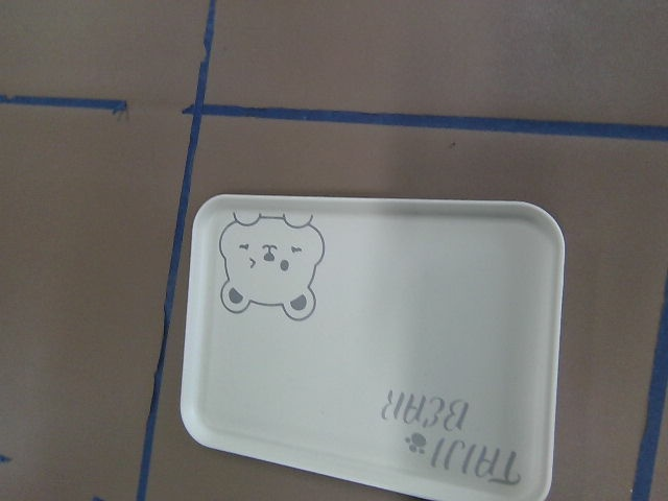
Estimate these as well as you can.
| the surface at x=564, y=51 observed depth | 350 mm. |
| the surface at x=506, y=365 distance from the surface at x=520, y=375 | 11 mm. |
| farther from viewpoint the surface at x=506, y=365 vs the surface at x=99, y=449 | The surface at x=99, y=449. |
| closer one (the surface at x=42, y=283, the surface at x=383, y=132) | The surface at x=383, y=132. |
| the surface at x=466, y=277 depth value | 366 mm. |
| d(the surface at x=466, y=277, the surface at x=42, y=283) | 443 mm. |
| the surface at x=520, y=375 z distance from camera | 350 mm. |
